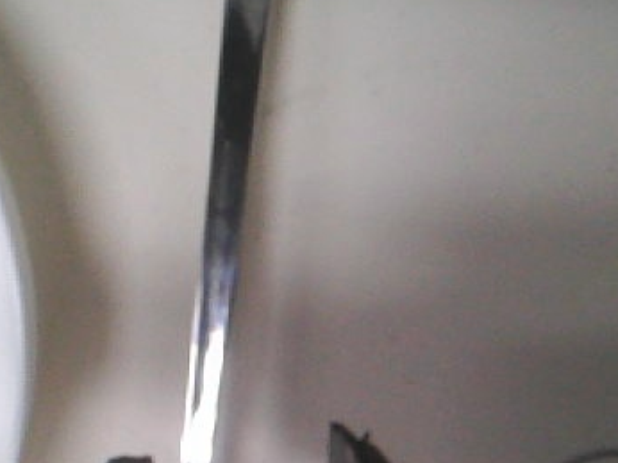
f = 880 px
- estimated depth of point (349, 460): 107 millimetres
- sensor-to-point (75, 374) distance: 164 millimetres
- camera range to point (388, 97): 149 millimetres
